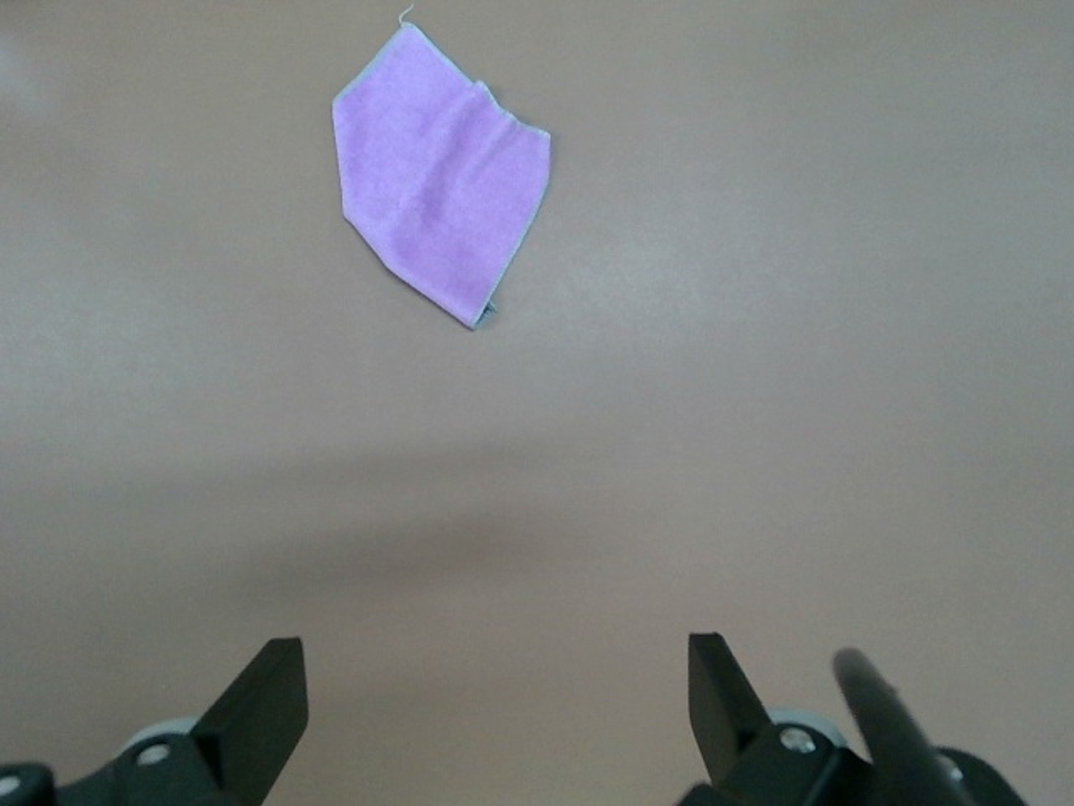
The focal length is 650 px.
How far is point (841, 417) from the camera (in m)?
0.631
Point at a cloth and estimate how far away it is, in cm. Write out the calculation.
Location: (442, 172)
Edge pixels: (337, 96), (520, 243)
Apparent span = √((520 − 337)² + (243 − 96)²) = 235 px
Actual span ≈ 21.9 cm
Depth = focal length × actual span / apparent span = 650 × 21.9 / 235 = 60.6 cm
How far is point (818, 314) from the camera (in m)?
0.624
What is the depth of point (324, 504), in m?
0.625
